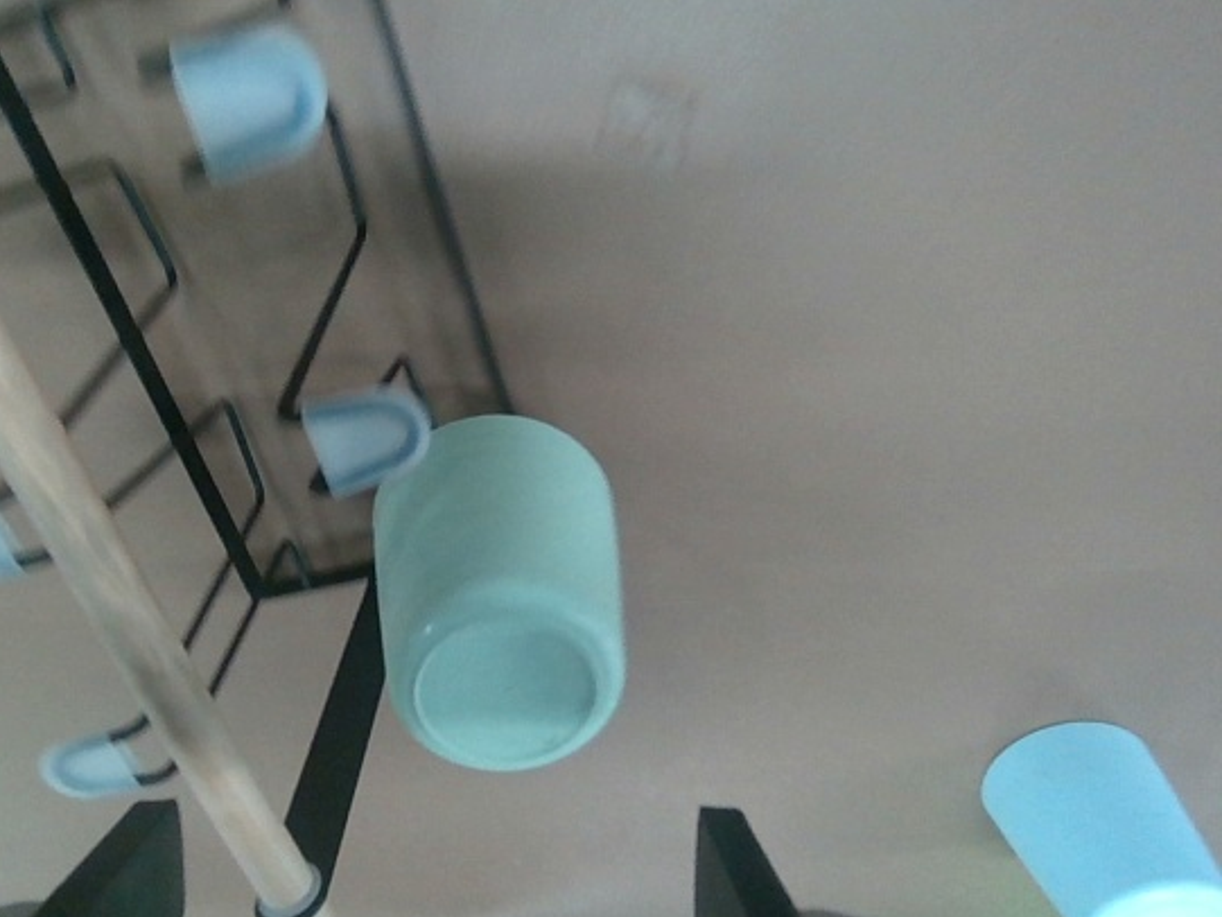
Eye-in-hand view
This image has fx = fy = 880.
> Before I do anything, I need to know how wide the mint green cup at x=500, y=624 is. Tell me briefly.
Probably around 2.5 in.
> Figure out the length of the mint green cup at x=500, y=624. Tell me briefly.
About 4.0 in, I think.
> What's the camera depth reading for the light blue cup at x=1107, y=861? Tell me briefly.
Roughly 13.8 in.
